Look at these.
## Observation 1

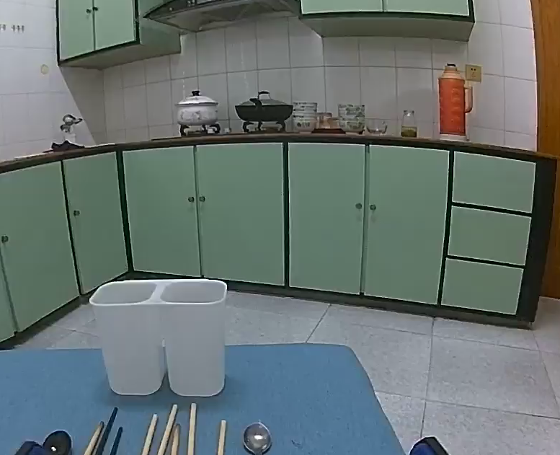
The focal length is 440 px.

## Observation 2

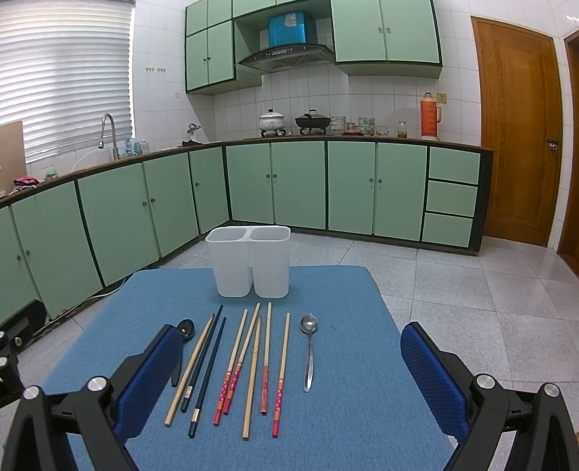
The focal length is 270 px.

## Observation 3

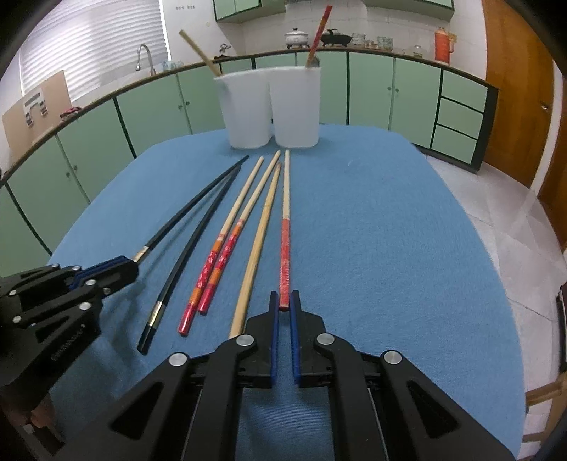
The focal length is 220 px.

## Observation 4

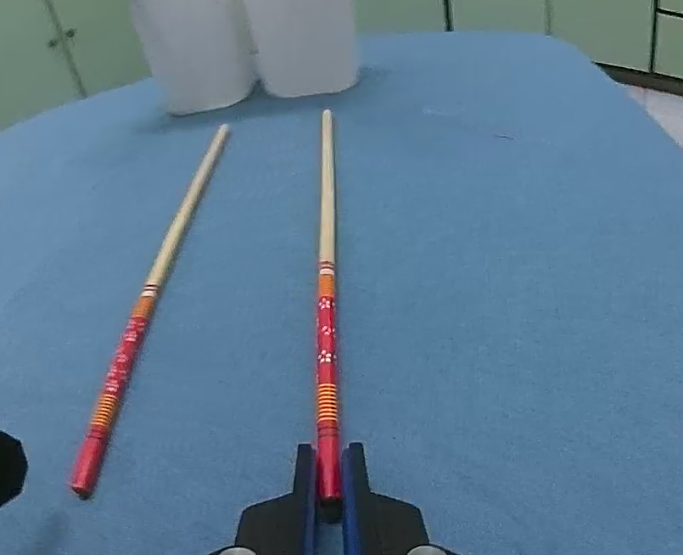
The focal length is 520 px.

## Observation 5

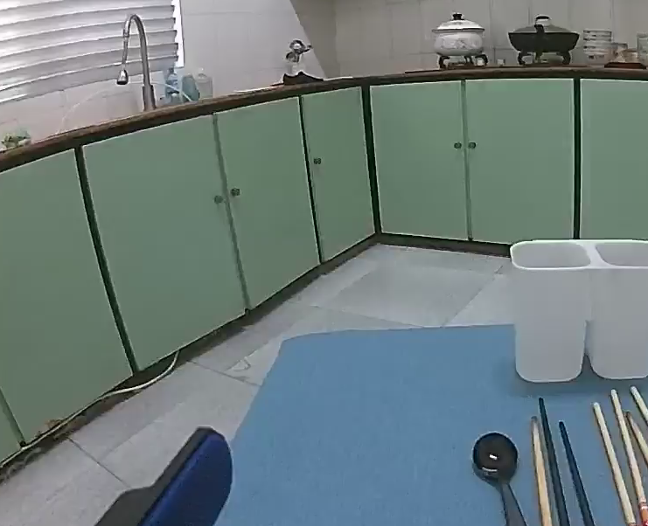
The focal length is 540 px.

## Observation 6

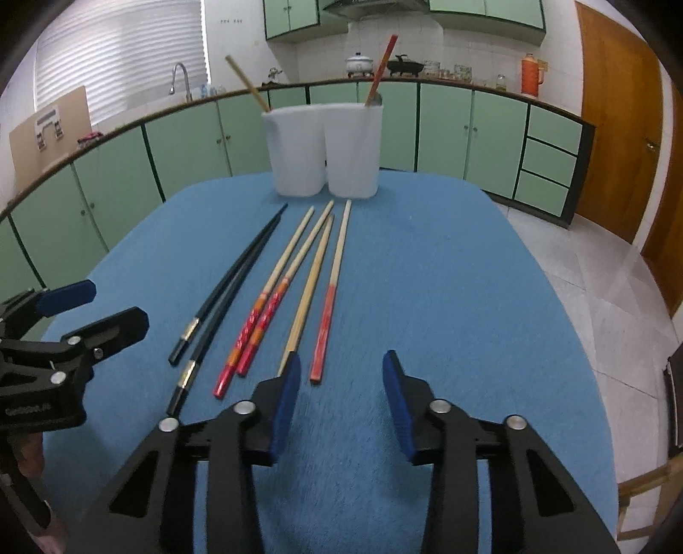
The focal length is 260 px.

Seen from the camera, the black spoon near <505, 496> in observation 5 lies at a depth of 0.3 meters.
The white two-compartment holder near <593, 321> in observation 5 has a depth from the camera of 0.4 meters.
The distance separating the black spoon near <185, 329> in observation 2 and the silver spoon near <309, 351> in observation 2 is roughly 0.2 meters.
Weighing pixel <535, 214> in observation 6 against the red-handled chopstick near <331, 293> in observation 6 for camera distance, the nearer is the red-handled chopstick near <331, 293> in observation 6.
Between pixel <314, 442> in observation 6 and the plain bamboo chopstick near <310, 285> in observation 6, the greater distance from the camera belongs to the plain bamboo chopstick near <310, 285> in observation 6.
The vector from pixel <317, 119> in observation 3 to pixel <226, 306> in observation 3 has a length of 0.3 meters.
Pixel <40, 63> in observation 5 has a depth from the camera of 1.7 meters.
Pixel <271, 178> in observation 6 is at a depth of 0.4 meters.
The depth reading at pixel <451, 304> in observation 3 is 0.1 meters.
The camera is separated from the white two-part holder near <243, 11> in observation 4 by 0.3 meters.
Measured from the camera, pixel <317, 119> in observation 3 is 0.3 meters away.
